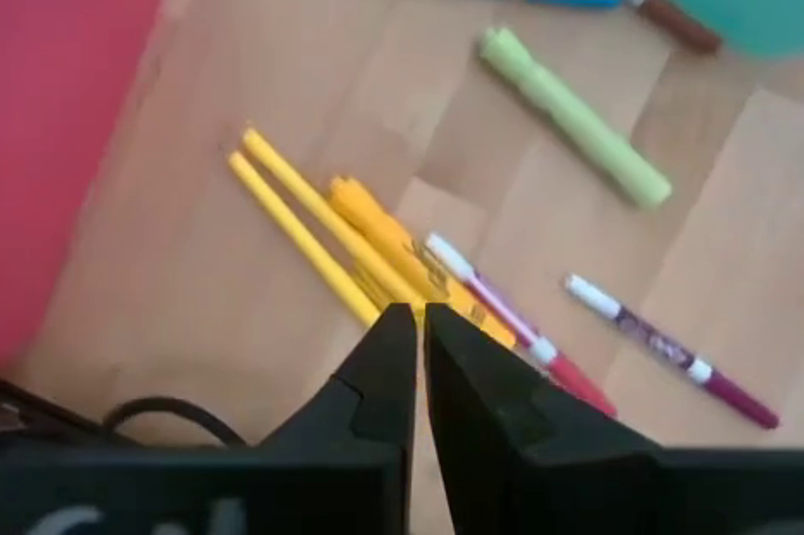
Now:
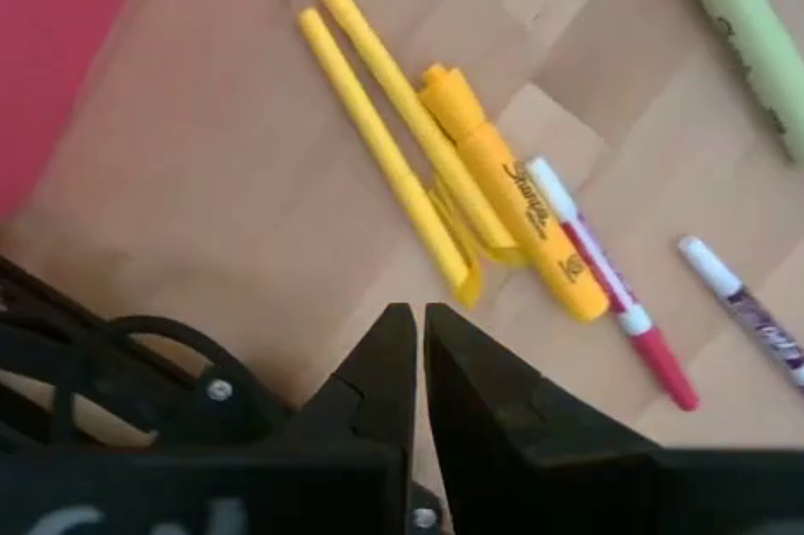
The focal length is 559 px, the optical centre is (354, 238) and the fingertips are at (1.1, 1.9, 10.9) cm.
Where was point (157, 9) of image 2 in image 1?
[123, 171]
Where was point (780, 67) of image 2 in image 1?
[596, 136]
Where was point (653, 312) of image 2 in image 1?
[556, 341]
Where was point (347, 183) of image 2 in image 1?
[287, 279]
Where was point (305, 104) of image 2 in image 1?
[243, 223]
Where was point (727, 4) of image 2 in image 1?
[545, 99]
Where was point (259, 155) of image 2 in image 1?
[214, 268]
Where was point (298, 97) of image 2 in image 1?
[237, 218]
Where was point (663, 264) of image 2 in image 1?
[556, 301]
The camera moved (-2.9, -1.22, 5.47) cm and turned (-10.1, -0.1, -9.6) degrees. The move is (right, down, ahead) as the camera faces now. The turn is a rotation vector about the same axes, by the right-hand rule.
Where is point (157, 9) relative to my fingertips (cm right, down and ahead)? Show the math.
Same point in image 1: (123, 171)
Lens distortion: small
Corrected for the turn = (123, 171) rotated by (10.1, 0.1, 9.6) degrees = (137, 28)
Parallax in x = 137 - 157 = -20 px
Pixels from centre = 137 - 354 = -217 px
Depth = (focal length * move right - pixels from centre * move ahead) / parallax = (559 * (-2.9) - (-217) * 5.47) / (-20) = (-1621.1 - (-1186.99)) / (-20) = -434.11 / (-20) = 21.7 cm
Right of the camera = (x - centre x) * depth / focal length = (157 - 354) * 21.7 / 559 = -7.6 cm
Down from the camera = (y - centre y) * depth / focal length = (9 - 238) * 21.7 / 559 = -8.9 cm
From the fingertips = (right, down, depth) - fingertips = (-7.6, -8.9, 21.7) - (1.1, 1.9, 10.9) = (-8.7, -10.8, 10.8) cm
Would closing now pinch that exact spot? no
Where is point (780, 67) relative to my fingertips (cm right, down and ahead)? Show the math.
Same point in image 1: (596, 136)
Lens distortion: small
Corrected for the turn = (596, 136) rotated by (10.1, 0.1, 9.6) degrees = (630, 75)
Parallax in x = 630 - 780 = -150 px
Pixels from centre = 630 - 354 = 276 px
Depth = (focal length * move right - pixels from centre * move ahead) / parallax = (559 * (-2.9) - 276 * 5.47) / (-150) = (-1621.1 - 1509.72) / (-150) = -3130.82 / (-150) = 20.9 cm
Right of the camera ≈ 16.2 cm
Down from the camera ≈ -6.4 cm
From the fingertips = (right, down, depth) - fingertips = (16.2, -6.4, 20.9) - (1.1, 1.9, 10.9) = (15.1, -8.3, 10.0) cm
Would closing now pinch that exact spot? no
